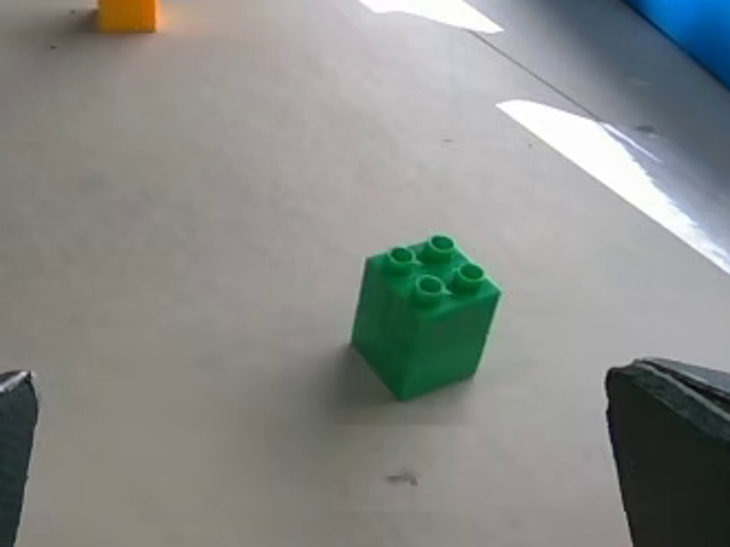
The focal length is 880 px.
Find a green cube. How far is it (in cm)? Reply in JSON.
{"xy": [428, 304], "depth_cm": 25.4}
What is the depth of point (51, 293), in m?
0.299
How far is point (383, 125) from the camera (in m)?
0.393
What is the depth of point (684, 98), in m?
0.433
